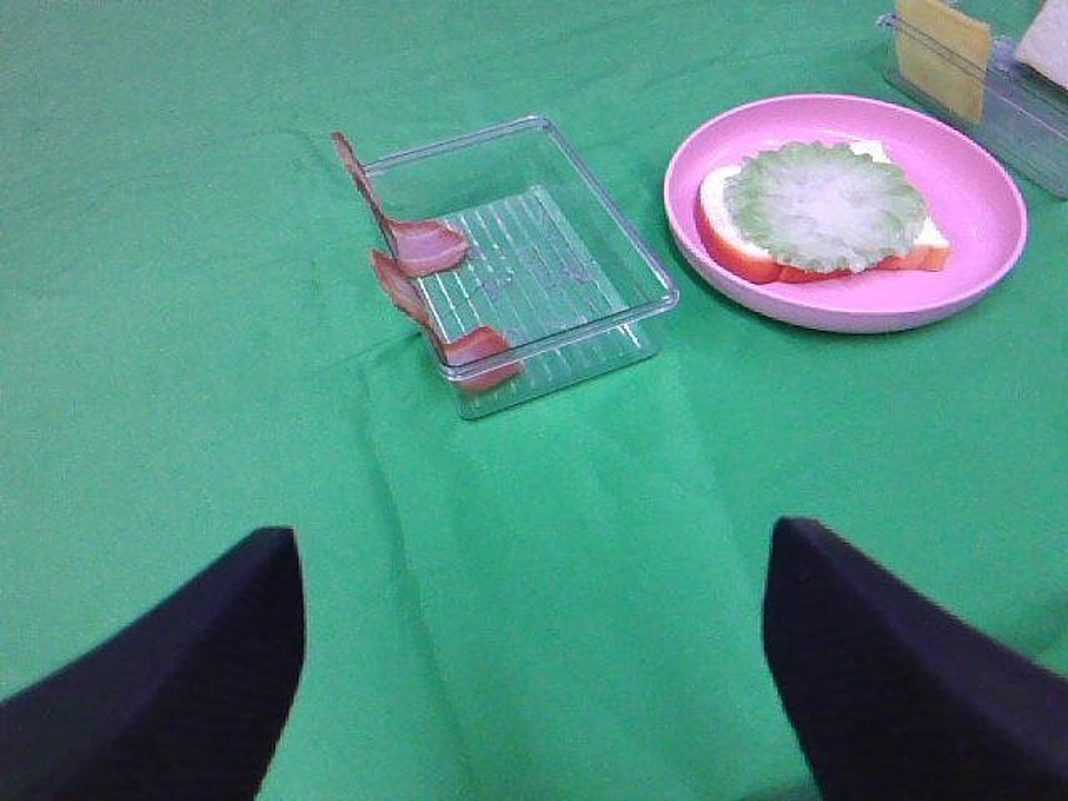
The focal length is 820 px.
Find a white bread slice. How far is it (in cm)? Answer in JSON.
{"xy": [743, 257], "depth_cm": 49.1}
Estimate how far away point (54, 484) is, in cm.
43.3
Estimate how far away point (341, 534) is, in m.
0.404
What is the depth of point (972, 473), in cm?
40.9
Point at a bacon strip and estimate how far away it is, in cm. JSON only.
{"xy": [424, 246], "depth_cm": 53.5}
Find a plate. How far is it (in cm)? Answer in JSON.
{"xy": [977, 207], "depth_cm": 51.6}
